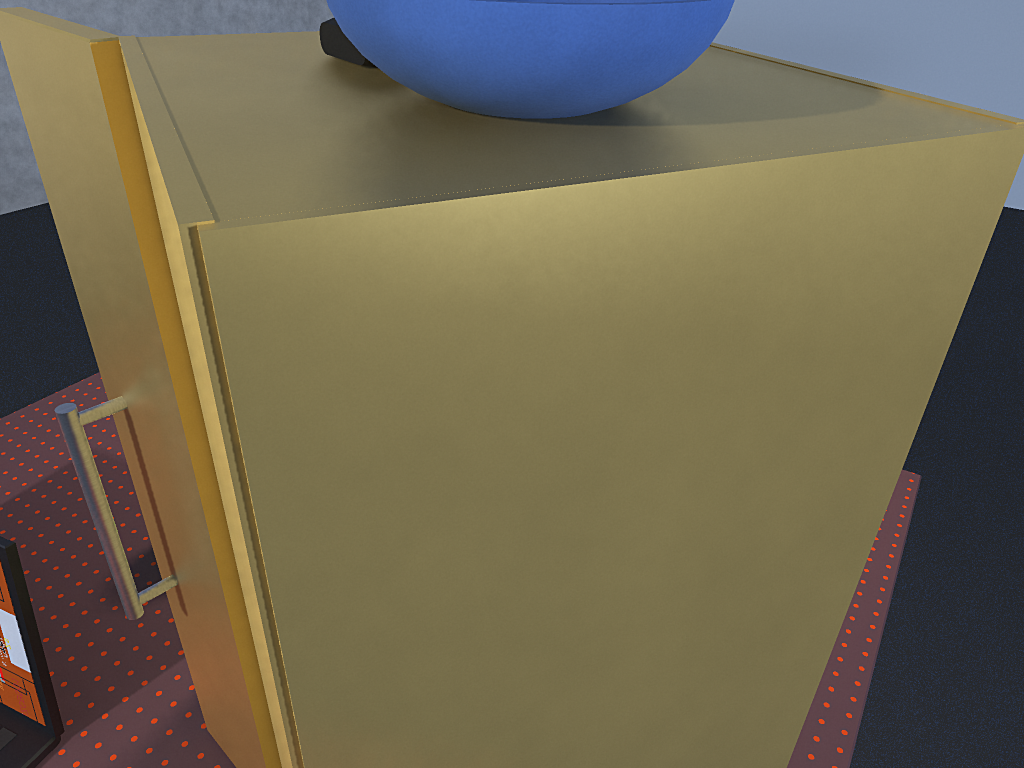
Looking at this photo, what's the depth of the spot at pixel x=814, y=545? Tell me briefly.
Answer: Relative to the camera, the spot at pixel x=814, y=545 sits at a depth of 11.3 in.
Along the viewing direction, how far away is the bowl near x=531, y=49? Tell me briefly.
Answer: The bowl near x=531, y=49 is at a depth of 6.8 in.
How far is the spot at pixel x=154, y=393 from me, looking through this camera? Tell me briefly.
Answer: The depth of the spot at pixel x=154, y=393 is 15.9 in.
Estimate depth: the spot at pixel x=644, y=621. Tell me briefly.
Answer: The range from the camera to the spot at pixel x=644, y=621 is 10.3 in.
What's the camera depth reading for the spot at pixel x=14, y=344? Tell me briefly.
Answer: From where the picture was taken, the spot at pixel x=14, y=344 is about 100.3 in away.
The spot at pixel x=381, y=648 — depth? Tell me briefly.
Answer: The range from the camera to the spot at pixel x=381, y=648 is 8.2 in.
